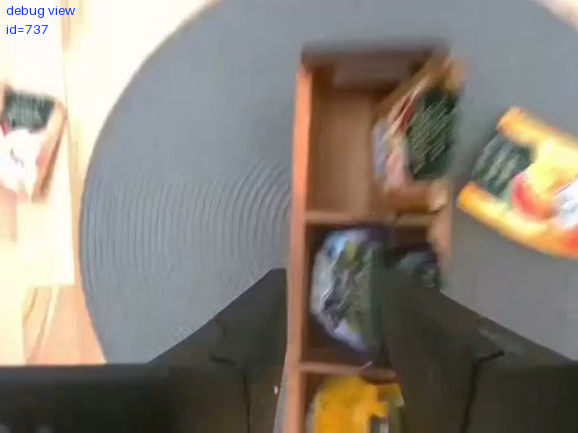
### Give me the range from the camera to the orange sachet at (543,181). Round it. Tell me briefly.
The depth is 22 cm.

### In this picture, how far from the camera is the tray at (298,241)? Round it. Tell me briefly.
It's about 20 cm away.

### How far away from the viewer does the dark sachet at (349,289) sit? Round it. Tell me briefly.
It's about 19 cm away.

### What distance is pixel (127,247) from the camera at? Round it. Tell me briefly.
I'd say 27 cm.

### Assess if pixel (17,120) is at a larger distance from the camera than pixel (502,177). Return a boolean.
true

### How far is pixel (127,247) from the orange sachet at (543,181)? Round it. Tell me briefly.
Close to 27 cm.

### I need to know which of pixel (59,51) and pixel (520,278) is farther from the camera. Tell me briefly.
Pixel (59,51), I'd say.

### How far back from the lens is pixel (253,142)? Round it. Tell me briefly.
Estimated at 26 cm.

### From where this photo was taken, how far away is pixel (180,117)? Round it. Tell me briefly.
It's 27 cm away.

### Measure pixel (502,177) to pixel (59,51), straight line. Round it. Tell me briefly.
Just about 32 cm.

